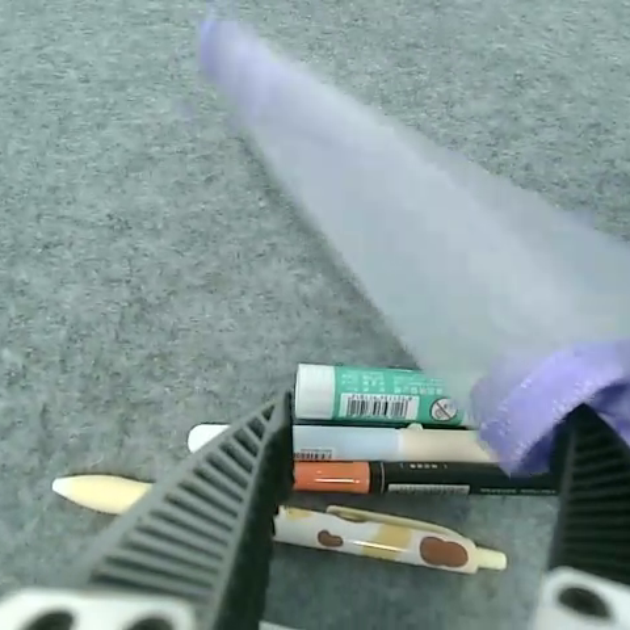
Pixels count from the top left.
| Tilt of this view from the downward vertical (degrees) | 37° |
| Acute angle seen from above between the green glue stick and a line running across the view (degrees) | 1° |
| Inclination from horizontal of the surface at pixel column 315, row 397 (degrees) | 44° |
